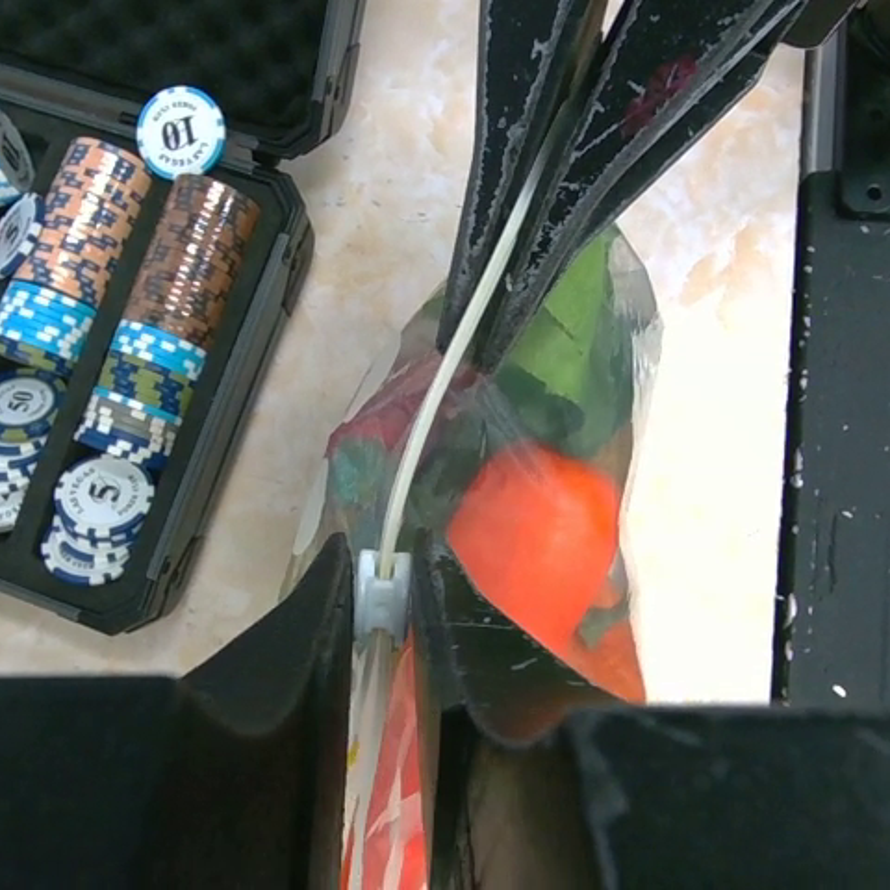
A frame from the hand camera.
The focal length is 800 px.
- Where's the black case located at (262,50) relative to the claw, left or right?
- Should be left.
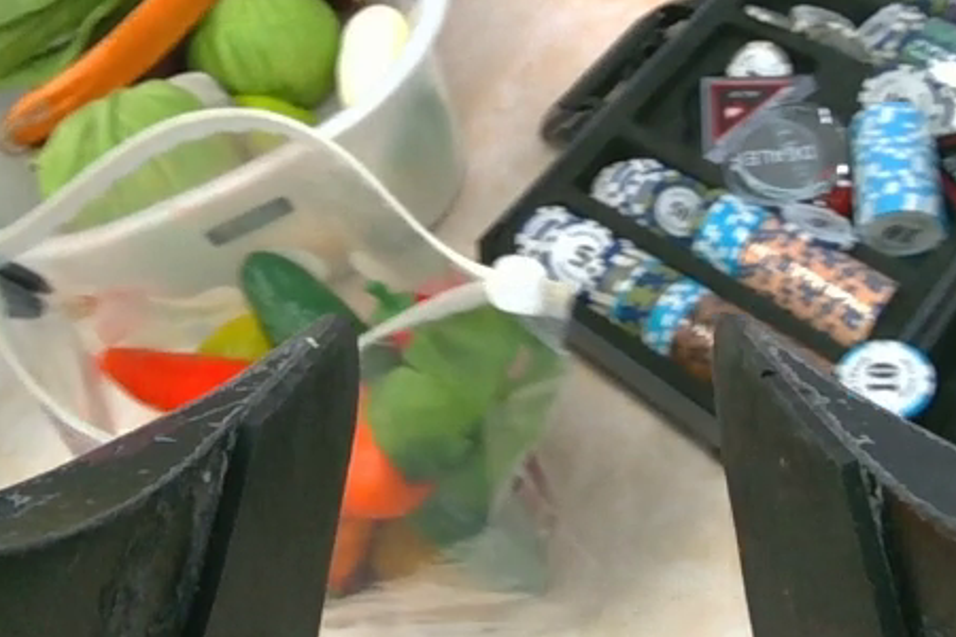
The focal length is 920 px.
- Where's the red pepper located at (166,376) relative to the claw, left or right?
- Should be left.
